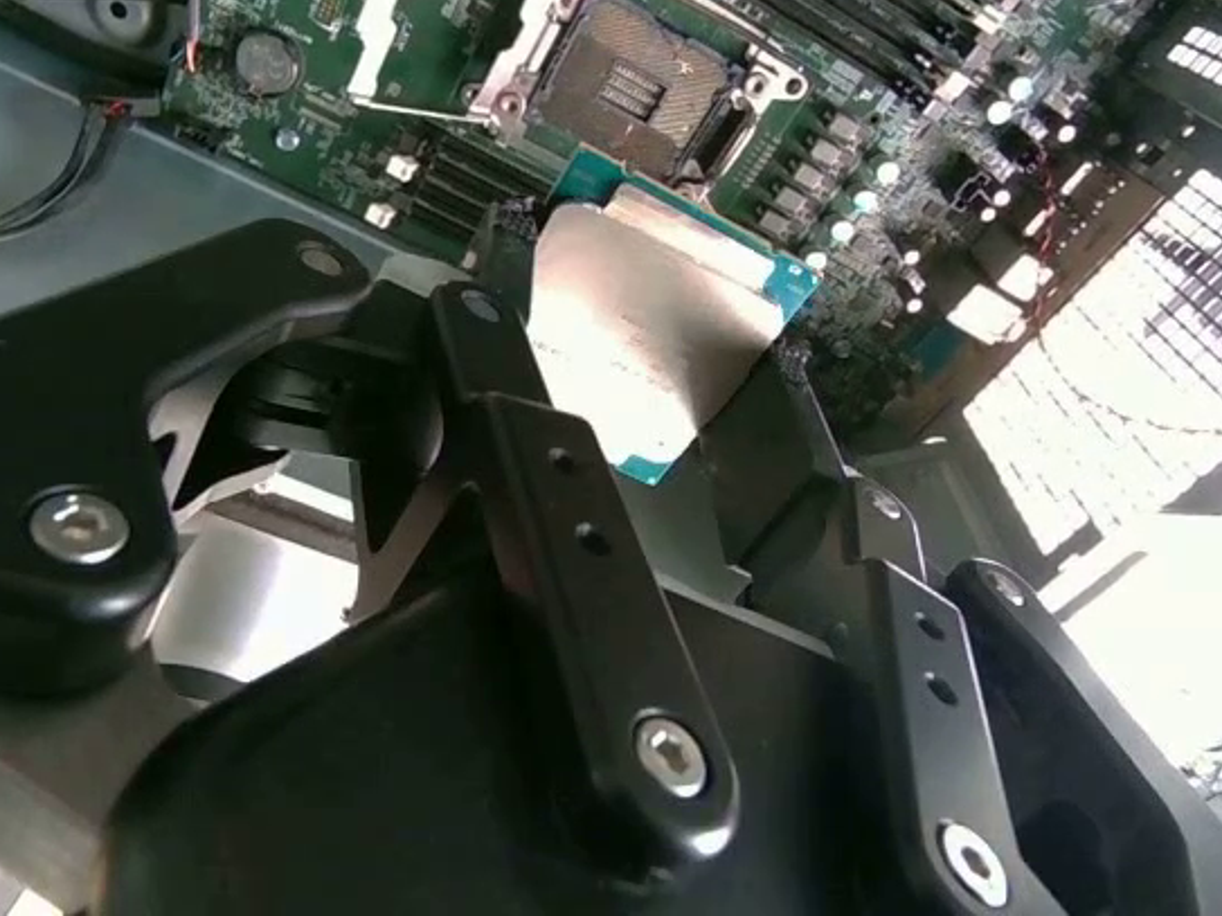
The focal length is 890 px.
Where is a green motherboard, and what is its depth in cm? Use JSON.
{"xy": [836, 37], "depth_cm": 29.3}
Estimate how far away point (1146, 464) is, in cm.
25.6
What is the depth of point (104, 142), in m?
0.270
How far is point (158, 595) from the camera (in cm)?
6.3
